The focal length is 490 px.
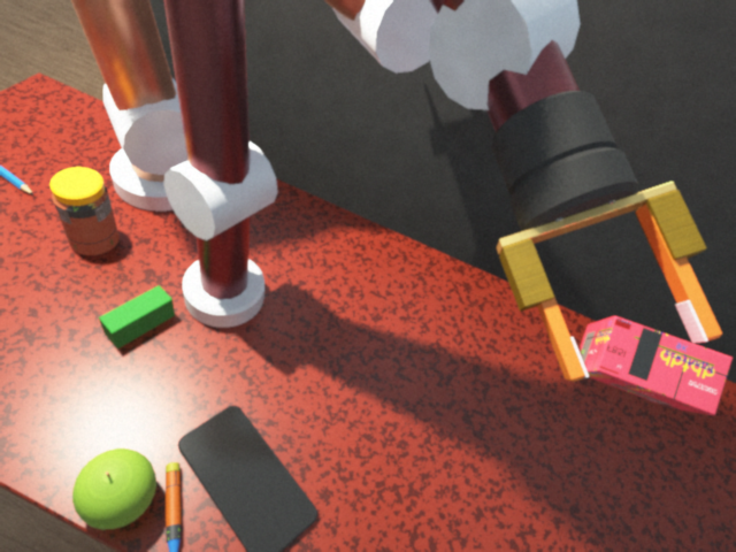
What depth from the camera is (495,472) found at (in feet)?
1.914

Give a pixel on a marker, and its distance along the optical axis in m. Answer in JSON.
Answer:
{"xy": [173, 506], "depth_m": 0.480}

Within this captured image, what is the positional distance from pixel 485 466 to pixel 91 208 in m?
0.565

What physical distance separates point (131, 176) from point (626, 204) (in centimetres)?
65.4

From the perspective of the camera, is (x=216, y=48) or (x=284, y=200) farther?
(x=284, y=200)

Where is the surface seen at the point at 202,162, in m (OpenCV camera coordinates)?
(-0.154, -0.105, 0.460)

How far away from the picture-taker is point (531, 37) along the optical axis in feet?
1.019

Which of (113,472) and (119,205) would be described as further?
(119,205)

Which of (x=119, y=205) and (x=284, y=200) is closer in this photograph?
(x=119, y=205)

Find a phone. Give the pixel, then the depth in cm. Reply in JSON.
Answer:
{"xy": [247, 482], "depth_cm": 51.3}

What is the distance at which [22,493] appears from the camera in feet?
1.552

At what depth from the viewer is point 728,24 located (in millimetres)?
690

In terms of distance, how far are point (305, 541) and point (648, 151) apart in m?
0.802

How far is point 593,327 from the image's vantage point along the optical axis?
32.3 centimetres

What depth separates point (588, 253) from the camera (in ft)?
3.365

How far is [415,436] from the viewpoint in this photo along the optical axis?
1.940 feet

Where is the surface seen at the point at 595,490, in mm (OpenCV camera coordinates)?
(273, 258, 595)

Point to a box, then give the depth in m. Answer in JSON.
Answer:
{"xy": [654, 365], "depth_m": 0.277}

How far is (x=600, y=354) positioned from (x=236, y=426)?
15.83 inches

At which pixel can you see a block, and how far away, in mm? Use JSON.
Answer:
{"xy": [137, 316], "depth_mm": 575}

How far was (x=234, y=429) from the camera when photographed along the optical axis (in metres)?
0.544
